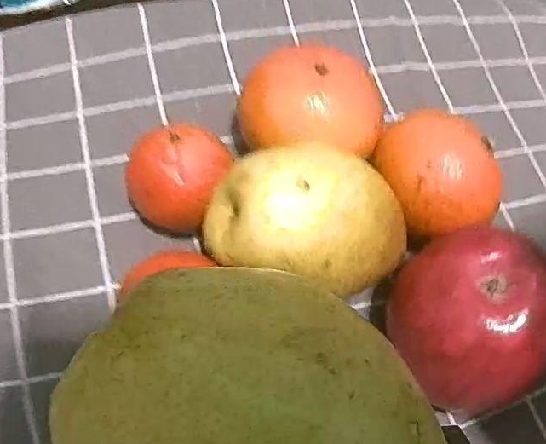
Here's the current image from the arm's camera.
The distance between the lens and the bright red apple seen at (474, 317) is 16.7 centimeters.
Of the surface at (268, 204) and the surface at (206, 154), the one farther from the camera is the surface at (206, 154).
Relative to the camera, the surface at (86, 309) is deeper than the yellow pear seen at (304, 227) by 2.8 centimeters.
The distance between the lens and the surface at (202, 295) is 7.9 centimeters.
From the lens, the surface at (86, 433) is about 7.3 centimeters away.
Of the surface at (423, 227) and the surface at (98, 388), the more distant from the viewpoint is the surface at (423, 227).
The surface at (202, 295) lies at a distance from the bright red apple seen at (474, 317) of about 12.1 centimeters.
